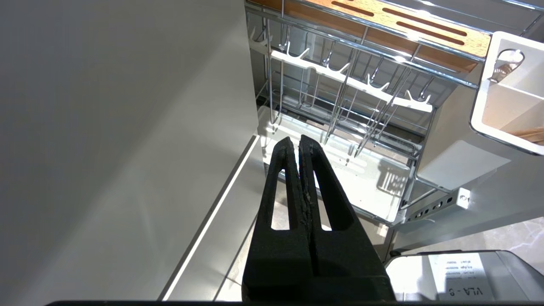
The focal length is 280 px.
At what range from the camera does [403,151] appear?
0.722 m

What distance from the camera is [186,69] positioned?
21.6 cm

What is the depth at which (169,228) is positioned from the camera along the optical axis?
0.306 meters

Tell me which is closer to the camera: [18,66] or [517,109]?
[18,66]

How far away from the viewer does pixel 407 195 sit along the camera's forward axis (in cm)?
66.2

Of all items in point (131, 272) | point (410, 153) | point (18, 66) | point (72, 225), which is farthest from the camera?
point (410, 153)

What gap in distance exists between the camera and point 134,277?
278 mm

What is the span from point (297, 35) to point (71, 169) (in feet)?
1.263

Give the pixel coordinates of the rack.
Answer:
(352,85)

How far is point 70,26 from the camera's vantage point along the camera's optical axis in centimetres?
12.1

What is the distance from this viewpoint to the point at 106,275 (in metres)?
0.231

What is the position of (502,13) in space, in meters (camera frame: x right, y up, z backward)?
(0.408, 0.253, -0.470)

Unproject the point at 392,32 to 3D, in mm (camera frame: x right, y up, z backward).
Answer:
(164, 169, -363)

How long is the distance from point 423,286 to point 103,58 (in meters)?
0.622

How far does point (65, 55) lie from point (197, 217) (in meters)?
0.279

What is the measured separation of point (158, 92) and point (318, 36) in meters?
0.311

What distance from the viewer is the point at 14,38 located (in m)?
0.105

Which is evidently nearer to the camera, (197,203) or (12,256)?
(12,256)
